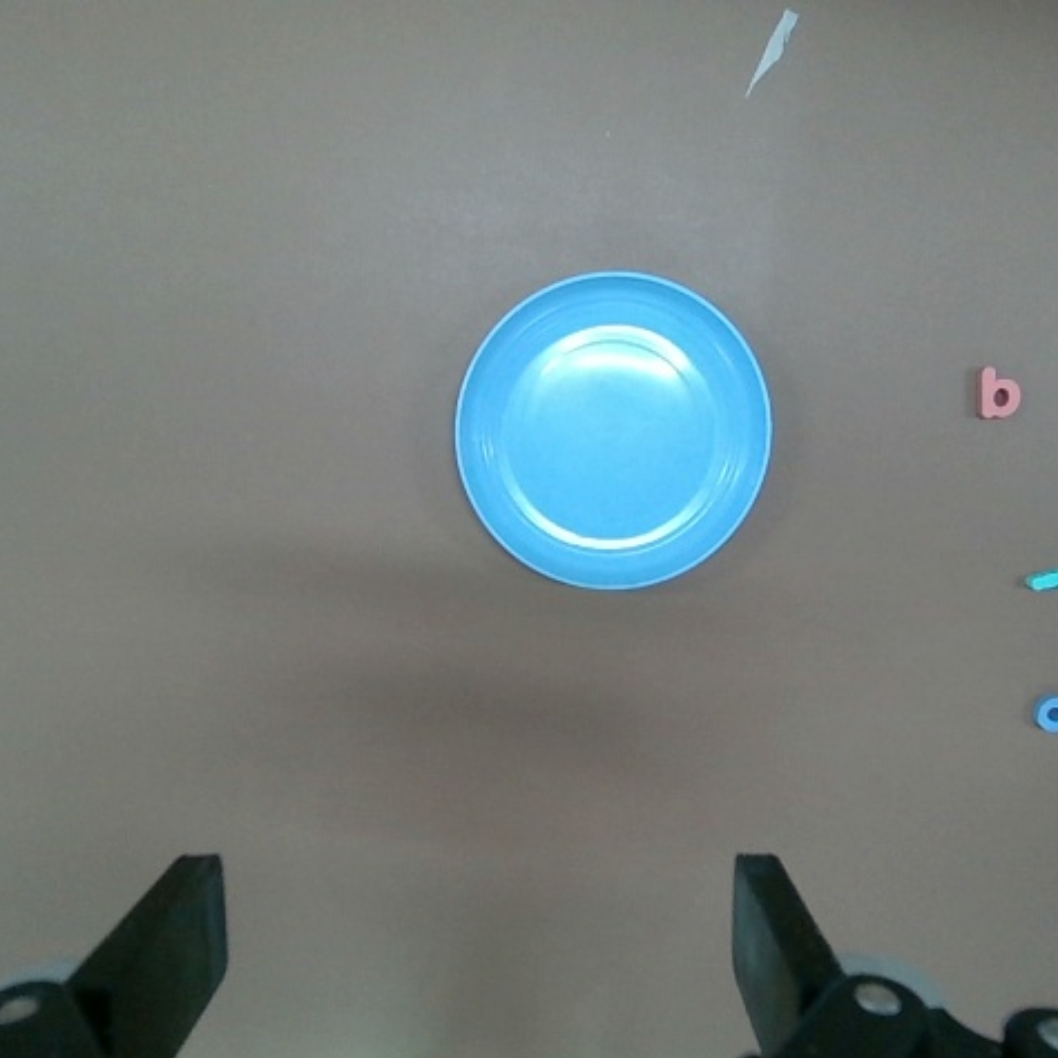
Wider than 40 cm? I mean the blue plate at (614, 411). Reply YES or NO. NO
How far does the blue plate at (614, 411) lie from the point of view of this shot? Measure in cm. 55.5
